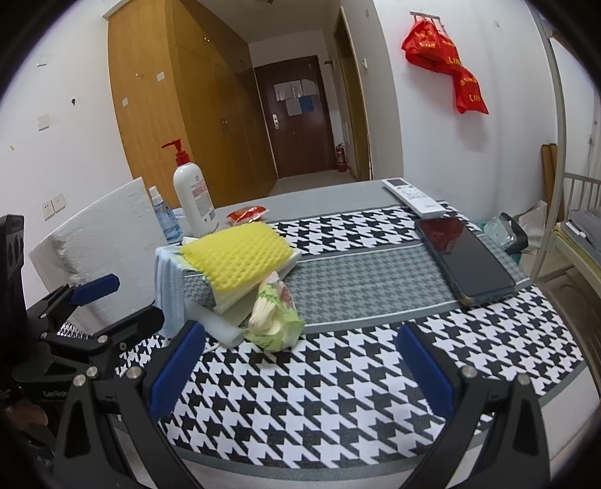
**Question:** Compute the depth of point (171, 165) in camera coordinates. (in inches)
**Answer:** 51.2 inches

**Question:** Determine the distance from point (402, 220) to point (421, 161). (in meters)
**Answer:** 1.064 meters

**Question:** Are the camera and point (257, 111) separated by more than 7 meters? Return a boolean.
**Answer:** false

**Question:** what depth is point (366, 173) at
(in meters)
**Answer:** 2.593 meters

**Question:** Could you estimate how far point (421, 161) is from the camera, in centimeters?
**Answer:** 111.1 centimeters

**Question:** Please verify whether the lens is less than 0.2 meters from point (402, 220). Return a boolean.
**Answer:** false

